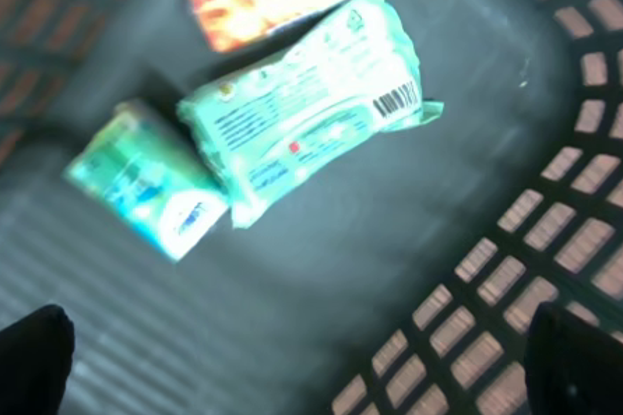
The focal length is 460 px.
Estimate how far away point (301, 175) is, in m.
0.238
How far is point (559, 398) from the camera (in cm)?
7.8
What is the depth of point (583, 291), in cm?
19.2
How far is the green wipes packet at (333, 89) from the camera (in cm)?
24.3
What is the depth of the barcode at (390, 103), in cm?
24.7
